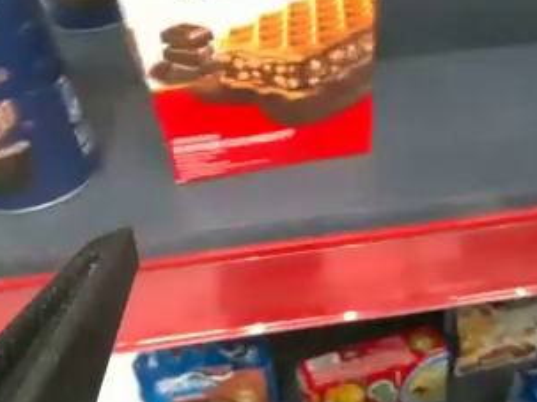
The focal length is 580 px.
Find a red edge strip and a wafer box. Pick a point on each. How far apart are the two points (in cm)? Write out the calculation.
Red edge strip: pixel (273, 287), depth ≈ 24.1 cm
Wafer box: pixel (254, 29), depth ≈ 21.7 cm
Difference across the image ≈ 9.7 cm
Depth difference = 24.1 - 21.7 = 2.4 cm
Total distance = √(difference across the image² + depth difference²) = √(9.7² + 2.4²) = 10.0 cm
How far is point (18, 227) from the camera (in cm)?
24.3
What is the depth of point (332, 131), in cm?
25.5
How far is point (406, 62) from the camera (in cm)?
31.9
